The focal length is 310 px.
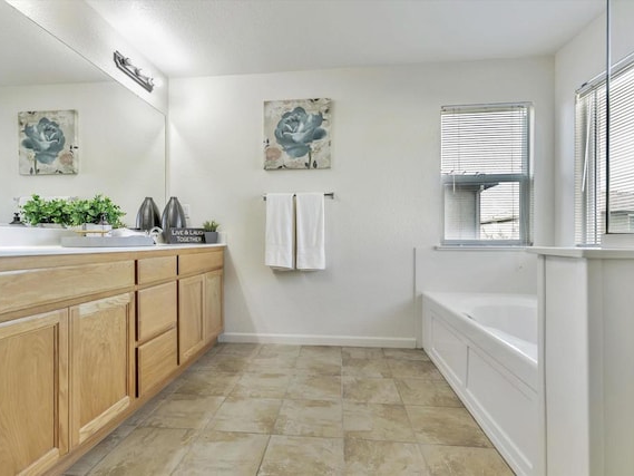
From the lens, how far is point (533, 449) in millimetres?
1099

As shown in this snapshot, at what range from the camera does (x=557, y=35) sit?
2.13 metres

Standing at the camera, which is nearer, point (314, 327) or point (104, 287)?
point (104, 287)

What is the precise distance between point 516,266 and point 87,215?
2.91 meters

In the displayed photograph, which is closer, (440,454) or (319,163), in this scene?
(440,454)

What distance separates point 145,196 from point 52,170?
2.33ft

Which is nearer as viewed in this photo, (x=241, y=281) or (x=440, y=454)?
(x=440, y=454)

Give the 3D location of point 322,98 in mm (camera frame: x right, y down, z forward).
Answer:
(39, -1112, 2467)

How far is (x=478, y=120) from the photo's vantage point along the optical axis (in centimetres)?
244

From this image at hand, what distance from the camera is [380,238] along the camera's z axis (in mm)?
2461

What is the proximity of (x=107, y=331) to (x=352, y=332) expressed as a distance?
1.73 meters

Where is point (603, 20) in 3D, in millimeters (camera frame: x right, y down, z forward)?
(1700, -1293, 1905)

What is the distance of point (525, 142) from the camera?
2.43m

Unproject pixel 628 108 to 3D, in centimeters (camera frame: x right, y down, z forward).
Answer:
(115, -48, 118)

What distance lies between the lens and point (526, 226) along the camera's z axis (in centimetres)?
241

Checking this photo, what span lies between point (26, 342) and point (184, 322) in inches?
39.4

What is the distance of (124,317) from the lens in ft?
4.38

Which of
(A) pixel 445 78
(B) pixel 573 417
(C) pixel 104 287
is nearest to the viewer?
(B) pixel 573 417

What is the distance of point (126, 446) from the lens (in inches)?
49.7

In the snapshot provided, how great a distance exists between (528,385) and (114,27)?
2.91m

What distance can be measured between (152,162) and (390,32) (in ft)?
6.44

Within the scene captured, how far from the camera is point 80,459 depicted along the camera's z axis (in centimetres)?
119

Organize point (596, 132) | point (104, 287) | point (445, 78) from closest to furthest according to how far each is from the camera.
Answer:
point (104, 287) < point (596, 132) < point (445, 78)
